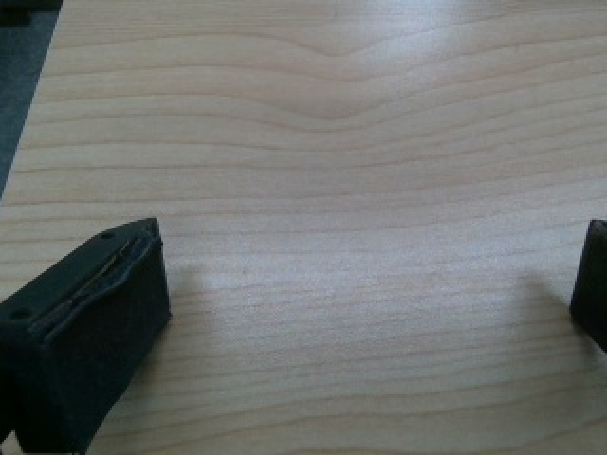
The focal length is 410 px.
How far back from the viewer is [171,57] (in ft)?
0.45

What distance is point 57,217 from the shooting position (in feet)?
0.37

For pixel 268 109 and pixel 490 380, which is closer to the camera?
pixel 490 380

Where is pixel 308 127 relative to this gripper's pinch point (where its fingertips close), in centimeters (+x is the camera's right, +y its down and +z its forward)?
(-1.4, -3.7, 0.9)

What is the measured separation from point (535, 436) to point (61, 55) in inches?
6.87

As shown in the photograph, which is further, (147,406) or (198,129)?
(198,129)

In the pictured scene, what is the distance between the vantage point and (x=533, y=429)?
0.283ft

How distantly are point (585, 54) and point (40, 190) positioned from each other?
0.561ft

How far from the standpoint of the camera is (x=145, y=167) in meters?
0.12

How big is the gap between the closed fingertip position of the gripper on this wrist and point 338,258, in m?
0.01

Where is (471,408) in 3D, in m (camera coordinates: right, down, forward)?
(0.037, 0.040, 0.089)

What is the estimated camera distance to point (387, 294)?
99mm

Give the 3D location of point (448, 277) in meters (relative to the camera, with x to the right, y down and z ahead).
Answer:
(0.036, 0.012, 0.100)

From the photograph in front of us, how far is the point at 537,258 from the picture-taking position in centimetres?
10.1

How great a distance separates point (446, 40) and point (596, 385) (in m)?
0.11

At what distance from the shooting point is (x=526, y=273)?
9.9 cm

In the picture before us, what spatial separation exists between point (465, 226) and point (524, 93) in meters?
0.05

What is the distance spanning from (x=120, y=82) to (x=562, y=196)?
5.36 inches

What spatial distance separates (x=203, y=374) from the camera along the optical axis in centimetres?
9.5

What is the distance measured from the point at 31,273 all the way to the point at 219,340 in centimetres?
5.1

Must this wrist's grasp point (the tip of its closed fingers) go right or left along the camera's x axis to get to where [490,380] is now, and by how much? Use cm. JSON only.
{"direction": "right", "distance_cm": 2.6}

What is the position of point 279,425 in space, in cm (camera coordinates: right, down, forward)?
(-0.5, 4.4, 9.1)

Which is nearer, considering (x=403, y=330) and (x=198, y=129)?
(x=403, y=330)

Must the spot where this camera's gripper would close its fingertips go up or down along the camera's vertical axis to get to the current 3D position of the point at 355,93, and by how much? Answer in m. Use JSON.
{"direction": "up", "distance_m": 0.049}

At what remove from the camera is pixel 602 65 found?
12.6 cm

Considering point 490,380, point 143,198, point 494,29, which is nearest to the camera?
point 490,380

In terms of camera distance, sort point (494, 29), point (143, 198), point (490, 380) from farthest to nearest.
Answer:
point (494, 29), point (143, 198), point (490, 380)
